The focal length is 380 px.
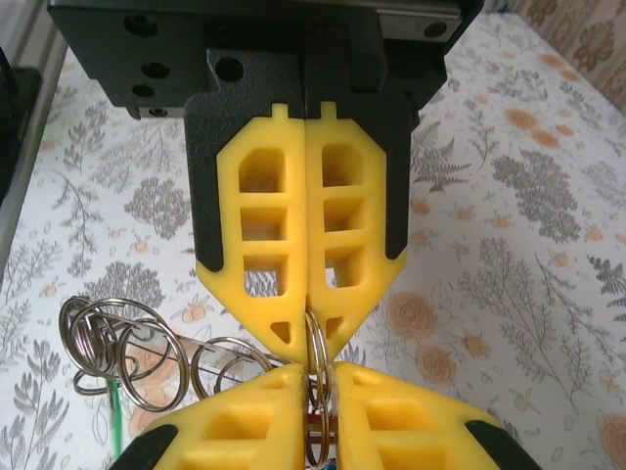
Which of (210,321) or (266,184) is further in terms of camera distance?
(210,321)

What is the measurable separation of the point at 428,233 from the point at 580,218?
0.17m

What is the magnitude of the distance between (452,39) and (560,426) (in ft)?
0.92

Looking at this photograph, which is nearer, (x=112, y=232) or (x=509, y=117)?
(x=112, y=232)

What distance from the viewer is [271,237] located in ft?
0.34

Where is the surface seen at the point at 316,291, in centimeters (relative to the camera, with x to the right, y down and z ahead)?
(0.0, 1.4, 9.4)

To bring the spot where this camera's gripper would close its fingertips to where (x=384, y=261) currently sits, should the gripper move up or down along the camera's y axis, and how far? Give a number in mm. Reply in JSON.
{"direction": "up", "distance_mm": 29}

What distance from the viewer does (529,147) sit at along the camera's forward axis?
44.8 centimetres

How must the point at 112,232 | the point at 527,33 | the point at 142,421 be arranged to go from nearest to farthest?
the point at 142,421, the point at 112,232, the point at 527,33

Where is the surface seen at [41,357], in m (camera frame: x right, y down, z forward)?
(-0.190, 0.085, 0.261)

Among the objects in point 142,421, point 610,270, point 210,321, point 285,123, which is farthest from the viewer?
point 610,270

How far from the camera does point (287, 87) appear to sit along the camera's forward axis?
8.6 centimetres

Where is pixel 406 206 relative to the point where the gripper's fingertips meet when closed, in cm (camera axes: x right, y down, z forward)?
(2.1, -4.3, 0.2)

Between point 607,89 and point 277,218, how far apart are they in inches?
26.30

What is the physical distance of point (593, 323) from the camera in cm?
31.7

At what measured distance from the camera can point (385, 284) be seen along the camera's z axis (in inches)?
3.85

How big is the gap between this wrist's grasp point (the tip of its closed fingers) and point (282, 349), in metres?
0.01

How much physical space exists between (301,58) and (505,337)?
0.29 m

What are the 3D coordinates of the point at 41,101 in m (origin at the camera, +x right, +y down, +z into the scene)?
(-0.304, -0.147, 0.418)

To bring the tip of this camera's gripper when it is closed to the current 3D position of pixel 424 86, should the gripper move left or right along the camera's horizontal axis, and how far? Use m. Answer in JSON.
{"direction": "right", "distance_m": 0.033}

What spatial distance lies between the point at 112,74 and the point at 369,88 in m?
0.06

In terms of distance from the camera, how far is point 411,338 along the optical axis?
295mm

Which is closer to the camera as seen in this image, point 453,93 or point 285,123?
point 285,123

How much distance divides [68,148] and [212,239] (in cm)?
38.0

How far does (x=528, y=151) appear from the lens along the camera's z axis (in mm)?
442

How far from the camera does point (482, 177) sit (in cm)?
40.9

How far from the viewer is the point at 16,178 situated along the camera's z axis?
35.1 cm
